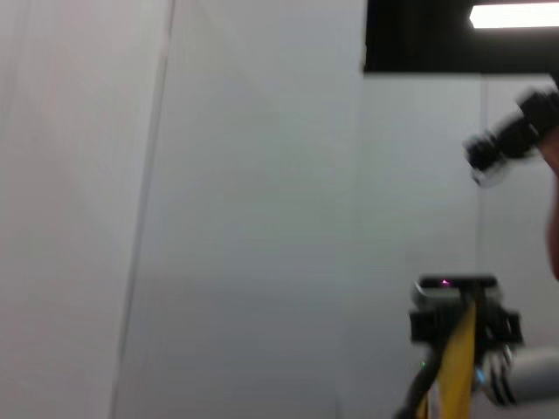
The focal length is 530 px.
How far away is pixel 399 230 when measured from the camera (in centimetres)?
92.9

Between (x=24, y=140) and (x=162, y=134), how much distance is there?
29.8 centimetres

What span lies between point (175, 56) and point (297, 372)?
580 millimetres

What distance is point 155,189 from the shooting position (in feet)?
2.94

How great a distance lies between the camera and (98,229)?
753mm

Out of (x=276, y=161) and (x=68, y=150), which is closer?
(x=68, y=150)

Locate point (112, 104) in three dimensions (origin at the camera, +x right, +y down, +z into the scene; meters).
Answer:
(-0.232, -0.155, 0.771)

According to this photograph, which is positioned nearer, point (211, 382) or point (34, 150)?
point (34, 150)

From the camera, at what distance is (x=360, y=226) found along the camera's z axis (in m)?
0.93

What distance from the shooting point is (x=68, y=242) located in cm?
69.9

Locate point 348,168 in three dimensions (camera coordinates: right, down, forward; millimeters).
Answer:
(133, -77, 937)

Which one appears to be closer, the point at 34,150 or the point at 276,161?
the point at 34,150

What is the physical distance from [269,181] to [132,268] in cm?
27.2

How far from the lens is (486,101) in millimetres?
954

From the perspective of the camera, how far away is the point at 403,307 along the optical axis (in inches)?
35.85

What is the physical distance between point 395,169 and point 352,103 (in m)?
0.14

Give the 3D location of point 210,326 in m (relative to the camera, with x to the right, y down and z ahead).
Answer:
(-0.106, 0.195, 0.902)

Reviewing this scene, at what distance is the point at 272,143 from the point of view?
0.93m

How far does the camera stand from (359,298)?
36.06 inches

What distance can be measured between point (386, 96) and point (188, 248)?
0.44 metres

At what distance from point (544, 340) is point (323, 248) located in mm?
396
